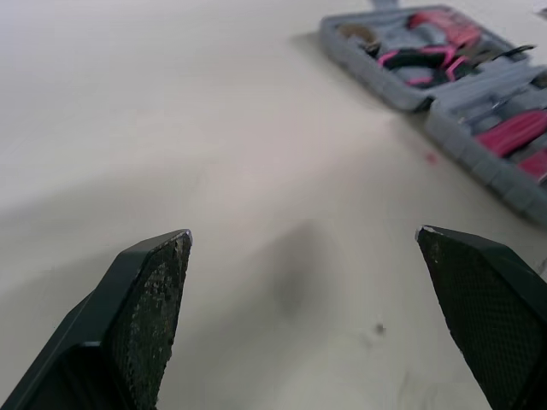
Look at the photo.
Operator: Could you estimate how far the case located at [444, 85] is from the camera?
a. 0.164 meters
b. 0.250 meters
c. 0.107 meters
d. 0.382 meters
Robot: b.
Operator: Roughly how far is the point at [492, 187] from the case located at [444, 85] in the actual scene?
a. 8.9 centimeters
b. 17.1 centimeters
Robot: a.
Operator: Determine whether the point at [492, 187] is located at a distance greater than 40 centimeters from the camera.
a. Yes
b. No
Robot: b.
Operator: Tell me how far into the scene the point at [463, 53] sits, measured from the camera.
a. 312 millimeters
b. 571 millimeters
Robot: a.
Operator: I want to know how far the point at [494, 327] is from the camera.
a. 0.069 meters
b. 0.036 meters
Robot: a.
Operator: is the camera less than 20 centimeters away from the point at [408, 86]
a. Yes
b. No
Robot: b.
